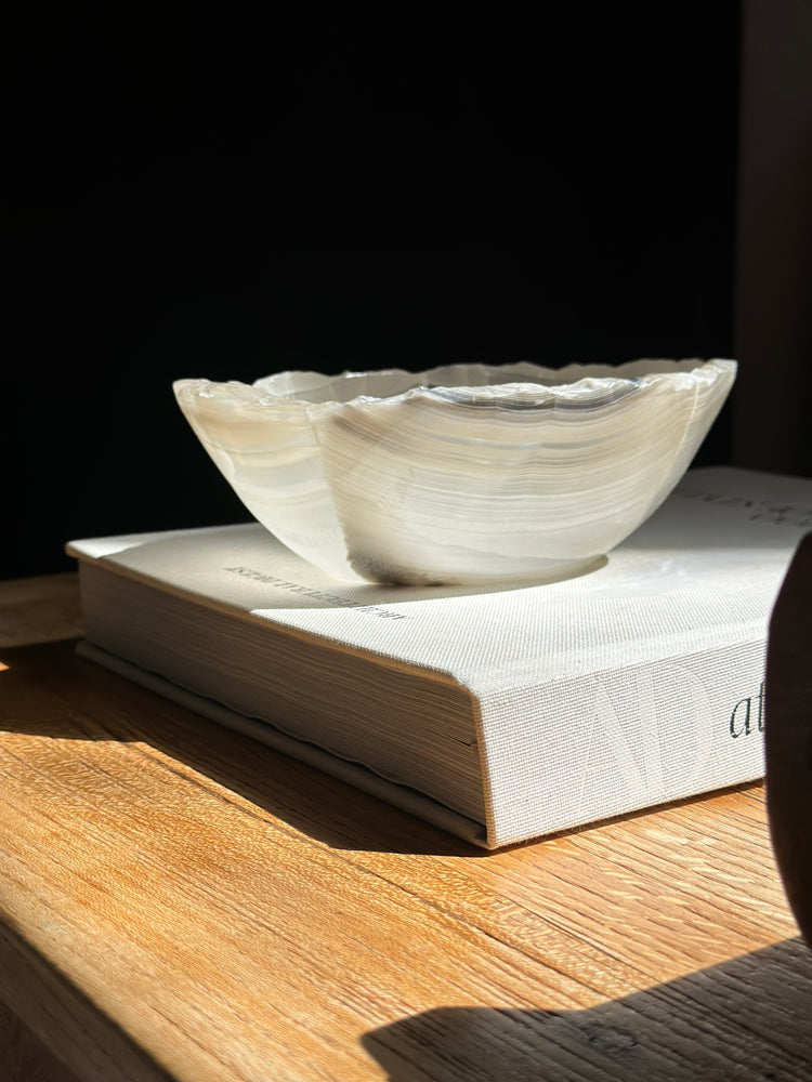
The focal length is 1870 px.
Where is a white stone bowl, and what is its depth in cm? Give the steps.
Position in the image: (459, 463)
Edge pixels: (221, 467), (693, 454)
Size in the image = √((693 - 221)² + (467 - 454)²) = 472 px
Actual size ≈ 17.0 cm
Depth = focal length × actual size / size in the image = 1870 × 17.0 / 472 = 67.4 cm
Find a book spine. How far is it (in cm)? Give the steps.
Position in the image: (621, 740)
Edge pixels: (485, 779), (762, 699)
Size in the image = √((762 - 485)² + (779 - 699)²) = 288 px
Actual size ≈ 9.0 cm
Depth = focal length × actual size / size in the image = 1870 × 9.0 / 288 = 58.4 cm
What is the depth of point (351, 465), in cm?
65.2
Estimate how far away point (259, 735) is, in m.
0.67
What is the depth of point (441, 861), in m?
0.56
